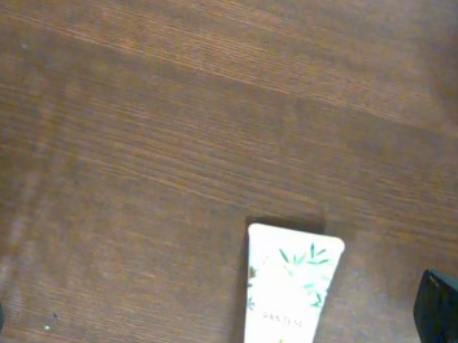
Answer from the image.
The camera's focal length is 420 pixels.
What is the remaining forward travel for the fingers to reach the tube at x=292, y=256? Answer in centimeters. Approx. 19.2 cm.
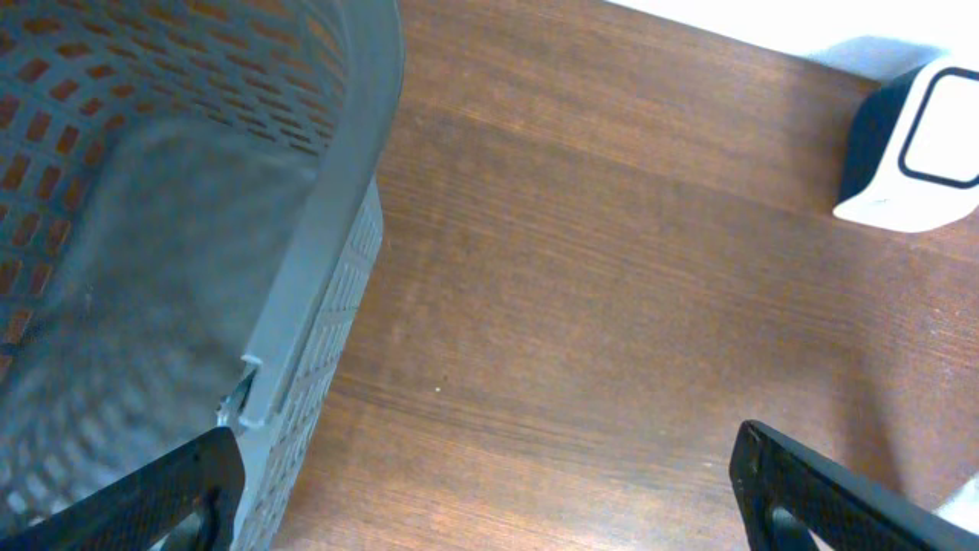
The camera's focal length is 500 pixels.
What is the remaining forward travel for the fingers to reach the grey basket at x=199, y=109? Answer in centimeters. Approx. 33.9 cm.
